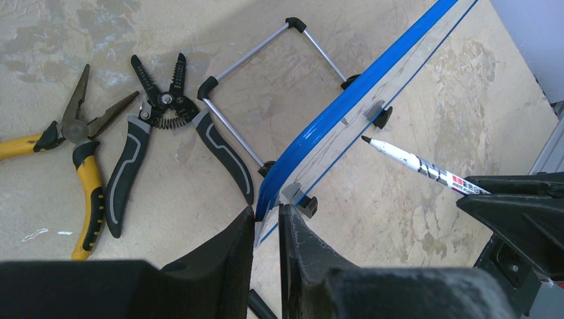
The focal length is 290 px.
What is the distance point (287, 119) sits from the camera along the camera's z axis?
319 mm

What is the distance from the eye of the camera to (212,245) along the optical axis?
93mm

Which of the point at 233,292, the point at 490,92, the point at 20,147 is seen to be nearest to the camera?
the point at 233,292

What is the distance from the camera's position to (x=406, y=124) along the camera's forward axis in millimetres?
387

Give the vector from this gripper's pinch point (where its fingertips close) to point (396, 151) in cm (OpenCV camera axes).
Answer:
(8.4, -3.1, 4.7)

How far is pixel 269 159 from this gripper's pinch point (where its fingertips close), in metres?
0.16

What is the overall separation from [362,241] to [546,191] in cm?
18.8

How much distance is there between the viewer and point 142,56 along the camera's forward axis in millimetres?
268

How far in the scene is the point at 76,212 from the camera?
0.769ft

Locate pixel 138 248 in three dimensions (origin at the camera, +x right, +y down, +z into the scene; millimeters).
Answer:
(-130, 76, 249)

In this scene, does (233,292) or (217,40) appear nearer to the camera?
(233,292)

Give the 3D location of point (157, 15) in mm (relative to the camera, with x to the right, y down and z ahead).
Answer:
(-126, -144, 278)

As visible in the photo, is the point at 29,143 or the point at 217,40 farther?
the point at 217,40

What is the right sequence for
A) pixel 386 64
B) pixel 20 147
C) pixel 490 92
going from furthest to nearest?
pixel 490 92, pixel 20 147, pixel 386 64

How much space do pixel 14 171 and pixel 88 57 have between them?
11.1 cm

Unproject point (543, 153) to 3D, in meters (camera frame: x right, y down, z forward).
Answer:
(0.459, -0.016, 0.504)

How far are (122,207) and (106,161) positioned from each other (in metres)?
0.04

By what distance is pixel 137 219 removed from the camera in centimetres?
25.1

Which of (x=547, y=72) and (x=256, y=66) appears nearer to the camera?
(x=256, y=66)

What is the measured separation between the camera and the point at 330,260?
8.3 centimetres

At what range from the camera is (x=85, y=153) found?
23.3 centimetres

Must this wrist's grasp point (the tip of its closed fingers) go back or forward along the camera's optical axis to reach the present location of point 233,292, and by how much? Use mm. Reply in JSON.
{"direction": "back", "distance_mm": 79}

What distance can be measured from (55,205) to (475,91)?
0.56 metres

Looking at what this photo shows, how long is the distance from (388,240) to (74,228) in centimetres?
32.6

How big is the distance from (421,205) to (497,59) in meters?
0.31

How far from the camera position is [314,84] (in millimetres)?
338

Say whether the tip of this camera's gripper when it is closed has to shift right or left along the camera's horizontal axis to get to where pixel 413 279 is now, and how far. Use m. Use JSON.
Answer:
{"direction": "right", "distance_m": 0.023}
